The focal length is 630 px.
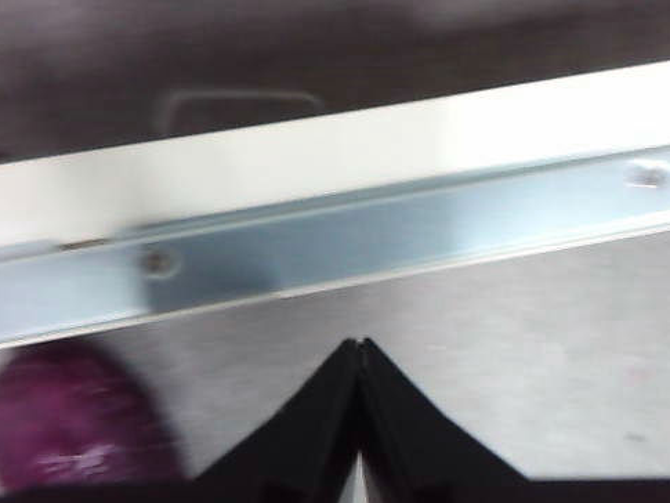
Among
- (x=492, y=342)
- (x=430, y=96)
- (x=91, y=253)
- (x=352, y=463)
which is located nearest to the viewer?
(x=352, y=463)

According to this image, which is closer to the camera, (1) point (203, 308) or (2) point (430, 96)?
(1) point (203, 308)

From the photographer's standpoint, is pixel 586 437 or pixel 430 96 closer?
pixel 430 96

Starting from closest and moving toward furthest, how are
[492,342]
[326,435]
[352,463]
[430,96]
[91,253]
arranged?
[326,435], [352,463], [91,253], [430,96], [492,342]

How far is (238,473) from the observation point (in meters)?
0.081

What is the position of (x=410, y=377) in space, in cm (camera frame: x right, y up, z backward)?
(2.7, -4.5, -22.3)

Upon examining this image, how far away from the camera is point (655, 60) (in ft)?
0.659

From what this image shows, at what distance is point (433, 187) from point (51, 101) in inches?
4.63

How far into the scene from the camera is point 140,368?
0.209 meters

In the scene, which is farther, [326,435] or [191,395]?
[191,395]

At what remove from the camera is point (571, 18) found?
196 mm

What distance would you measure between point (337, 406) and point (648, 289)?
16.6cm

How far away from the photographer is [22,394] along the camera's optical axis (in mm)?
175

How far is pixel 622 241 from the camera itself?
217 millimetres

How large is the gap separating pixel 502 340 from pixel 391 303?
4.3 centimetres

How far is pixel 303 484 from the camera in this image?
0.078m

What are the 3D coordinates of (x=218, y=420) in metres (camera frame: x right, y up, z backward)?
(-0.040, -0.058, -0.220)

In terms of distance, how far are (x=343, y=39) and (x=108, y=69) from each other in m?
0.071

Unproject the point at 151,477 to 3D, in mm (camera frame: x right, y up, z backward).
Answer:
(-53, -65, -185)

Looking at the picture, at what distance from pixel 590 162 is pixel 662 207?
23mm

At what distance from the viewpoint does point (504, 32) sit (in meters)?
0.195

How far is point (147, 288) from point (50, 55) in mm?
84

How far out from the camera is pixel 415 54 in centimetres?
19.5
